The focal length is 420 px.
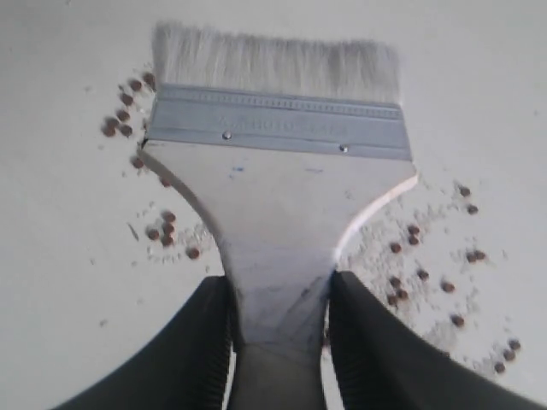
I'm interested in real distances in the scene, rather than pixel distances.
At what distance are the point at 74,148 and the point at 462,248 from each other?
0.987ft

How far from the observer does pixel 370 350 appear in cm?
7.4

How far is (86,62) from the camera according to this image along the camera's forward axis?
314 millimetres

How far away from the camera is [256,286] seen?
103 mm

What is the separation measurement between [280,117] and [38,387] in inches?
9.97

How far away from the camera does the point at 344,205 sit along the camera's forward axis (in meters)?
0.114

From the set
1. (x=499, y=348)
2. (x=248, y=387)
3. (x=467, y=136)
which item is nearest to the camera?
(x=248, y=387)

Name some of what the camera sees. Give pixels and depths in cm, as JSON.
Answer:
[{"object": "paint brush", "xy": [279, 180], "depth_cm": 11.5}]

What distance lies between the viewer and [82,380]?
27.2 cm

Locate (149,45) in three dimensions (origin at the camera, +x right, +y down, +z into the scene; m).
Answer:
(-0.093, -0.110, 0.325)

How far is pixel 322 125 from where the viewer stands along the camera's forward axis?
0.124 meters

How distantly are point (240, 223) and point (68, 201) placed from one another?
0.740ft

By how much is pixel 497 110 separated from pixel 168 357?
374 mm

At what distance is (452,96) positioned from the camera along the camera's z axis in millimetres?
361

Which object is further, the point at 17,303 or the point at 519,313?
the point at 519,313

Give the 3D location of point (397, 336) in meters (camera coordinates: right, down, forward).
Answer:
(0.023, 0.027, 0.078)

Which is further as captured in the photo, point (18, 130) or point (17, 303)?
point (18, 130)

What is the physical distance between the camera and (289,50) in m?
0.136
